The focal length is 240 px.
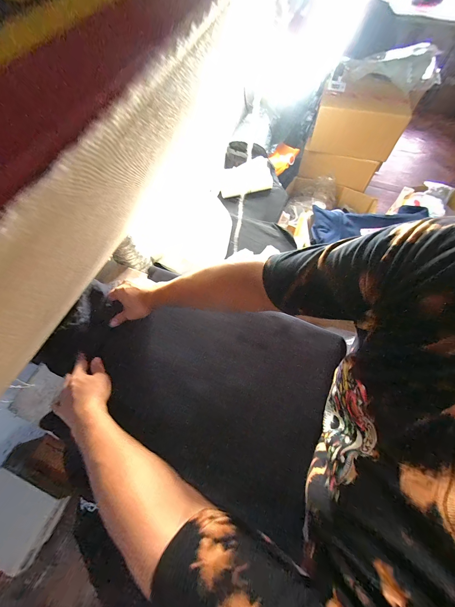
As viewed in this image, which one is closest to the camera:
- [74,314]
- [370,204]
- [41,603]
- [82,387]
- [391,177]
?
[82,387]

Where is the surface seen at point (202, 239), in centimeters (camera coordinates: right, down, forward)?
(-12.2, -31.6, 116.6)

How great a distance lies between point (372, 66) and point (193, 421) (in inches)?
74.91

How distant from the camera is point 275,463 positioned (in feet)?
1.396

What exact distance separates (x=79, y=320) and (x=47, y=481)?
0.449 metres

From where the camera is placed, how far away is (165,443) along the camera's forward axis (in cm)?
42.4

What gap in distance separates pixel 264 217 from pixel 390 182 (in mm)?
1674

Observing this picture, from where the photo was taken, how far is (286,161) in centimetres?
132.5

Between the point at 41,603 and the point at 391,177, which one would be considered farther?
the point at 391,177

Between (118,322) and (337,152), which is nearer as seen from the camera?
(118,322)

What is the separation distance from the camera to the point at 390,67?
1276mm

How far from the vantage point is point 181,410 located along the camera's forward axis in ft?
1.512

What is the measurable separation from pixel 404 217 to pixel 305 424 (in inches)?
39.42

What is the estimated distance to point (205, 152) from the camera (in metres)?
1.392

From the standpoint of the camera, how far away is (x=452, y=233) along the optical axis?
0.635 feet

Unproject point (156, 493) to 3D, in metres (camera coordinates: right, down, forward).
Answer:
(-0.082, 0.217, 0.272)

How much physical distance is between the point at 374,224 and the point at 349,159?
707 millimetres

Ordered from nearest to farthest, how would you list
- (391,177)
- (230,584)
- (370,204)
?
(230,584)
(370,204)
(391,177)

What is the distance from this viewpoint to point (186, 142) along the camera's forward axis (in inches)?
55.77

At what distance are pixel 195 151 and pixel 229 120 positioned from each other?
0.896 ft

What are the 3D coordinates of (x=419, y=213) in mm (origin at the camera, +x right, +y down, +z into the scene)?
(856, -400, 1058)

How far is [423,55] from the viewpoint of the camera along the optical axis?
1.313 meters

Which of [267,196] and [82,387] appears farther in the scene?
[267,196]
